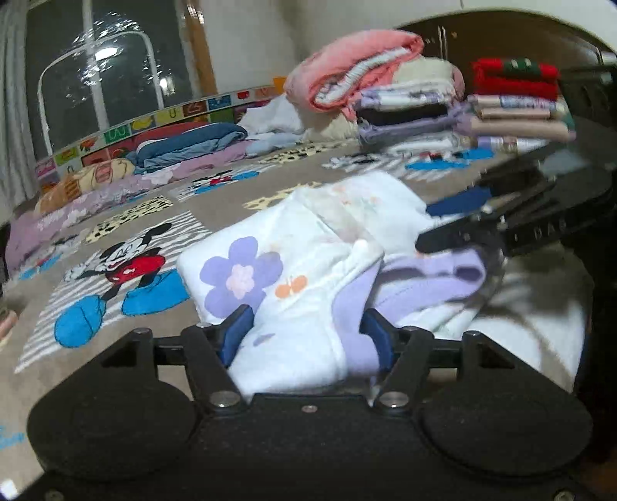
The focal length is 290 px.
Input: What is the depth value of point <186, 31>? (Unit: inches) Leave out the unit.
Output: 54.6
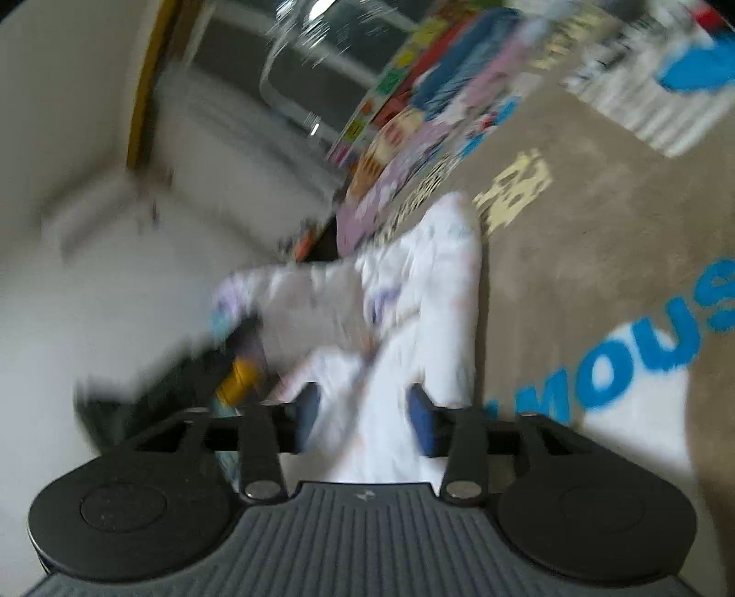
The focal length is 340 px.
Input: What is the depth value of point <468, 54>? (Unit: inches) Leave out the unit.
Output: 36.1
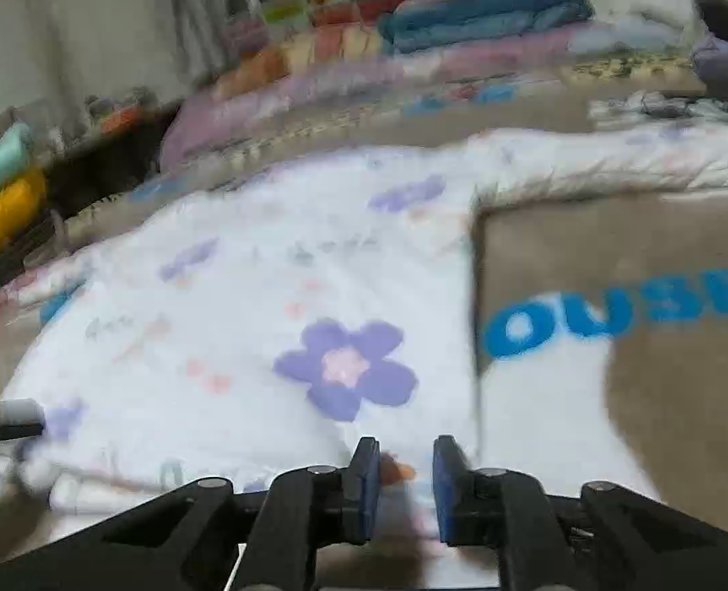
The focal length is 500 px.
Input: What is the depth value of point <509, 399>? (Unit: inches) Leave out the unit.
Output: 5.9
